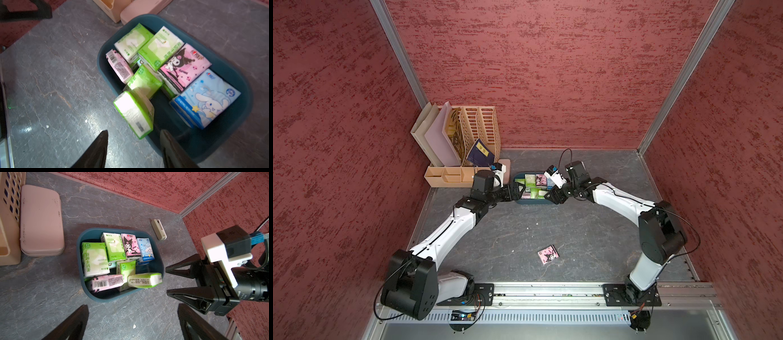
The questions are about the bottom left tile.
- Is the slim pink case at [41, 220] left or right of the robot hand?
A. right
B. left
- B
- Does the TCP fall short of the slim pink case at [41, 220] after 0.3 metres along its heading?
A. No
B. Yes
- A
